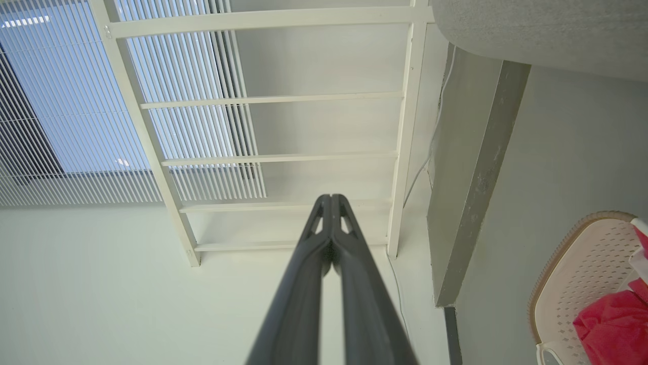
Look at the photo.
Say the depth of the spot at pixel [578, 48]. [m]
0.158

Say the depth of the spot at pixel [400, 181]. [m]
0.854

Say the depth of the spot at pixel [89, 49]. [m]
0.832

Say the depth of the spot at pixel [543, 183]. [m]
0.536

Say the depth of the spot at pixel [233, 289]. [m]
1.001

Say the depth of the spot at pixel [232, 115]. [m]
0.819

